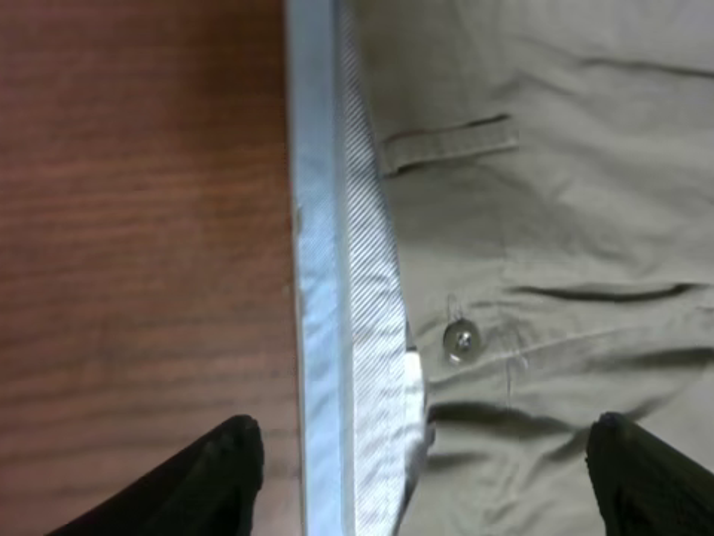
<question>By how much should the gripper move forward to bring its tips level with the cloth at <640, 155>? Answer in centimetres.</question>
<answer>The cloth at <640, 155> is 14.2 centimetres ahead.</answer>
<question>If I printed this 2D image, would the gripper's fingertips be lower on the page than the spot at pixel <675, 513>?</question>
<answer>No.</answer>
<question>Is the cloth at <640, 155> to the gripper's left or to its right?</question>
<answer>From what I can see, right.</answer>
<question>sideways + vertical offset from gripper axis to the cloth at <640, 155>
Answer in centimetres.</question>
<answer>It's 9.4 centimetres right and 2.4 centimetres up in the gripper's frame.</answer>
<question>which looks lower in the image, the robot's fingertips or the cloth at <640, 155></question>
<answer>The robot's fingertips are lower in the image.</answer>
